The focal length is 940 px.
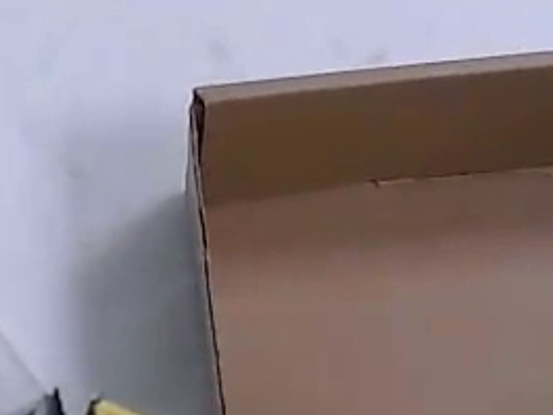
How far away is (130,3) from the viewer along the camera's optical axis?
282 millimetres

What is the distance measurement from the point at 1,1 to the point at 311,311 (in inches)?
5.14

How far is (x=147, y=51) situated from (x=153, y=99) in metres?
0.016

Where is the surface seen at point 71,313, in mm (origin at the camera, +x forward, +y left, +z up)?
(238, 52, -27)

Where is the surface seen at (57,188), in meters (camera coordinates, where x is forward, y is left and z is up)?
(0.253, 0.059, 0.005)

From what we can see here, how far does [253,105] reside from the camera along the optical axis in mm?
211

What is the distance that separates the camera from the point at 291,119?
22.1cm

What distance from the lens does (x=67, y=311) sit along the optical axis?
239 millimetres

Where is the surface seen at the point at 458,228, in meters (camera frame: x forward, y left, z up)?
(0.262, -0.048, -0.006)

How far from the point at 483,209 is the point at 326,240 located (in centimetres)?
4.4

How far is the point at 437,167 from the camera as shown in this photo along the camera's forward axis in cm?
26.1

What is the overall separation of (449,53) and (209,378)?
0.122 meters

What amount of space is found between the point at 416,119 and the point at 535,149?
45 millimetres

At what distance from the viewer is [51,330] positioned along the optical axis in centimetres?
23.6

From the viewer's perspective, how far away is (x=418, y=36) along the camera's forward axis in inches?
11.45

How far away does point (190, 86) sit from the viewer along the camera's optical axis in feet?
0.895

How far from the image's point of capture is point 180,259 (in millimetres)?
250

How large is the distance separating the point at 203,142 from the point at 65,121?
0.058 metres
